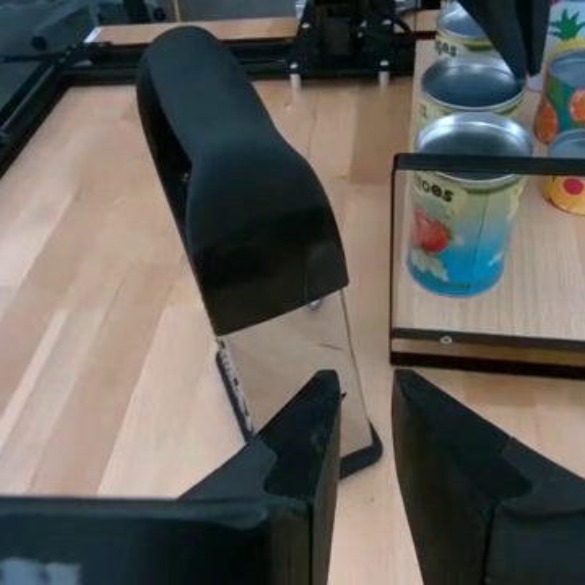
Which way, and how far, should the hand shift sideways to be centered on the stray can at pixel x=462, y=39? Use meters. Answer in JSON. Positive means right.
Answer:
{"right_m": 0.099}
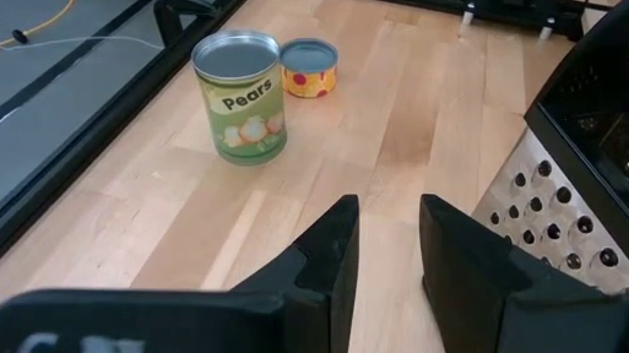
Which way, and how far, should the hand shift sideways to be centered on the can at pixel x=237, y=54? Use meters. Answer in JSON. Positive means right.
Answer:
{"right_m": -0.100}
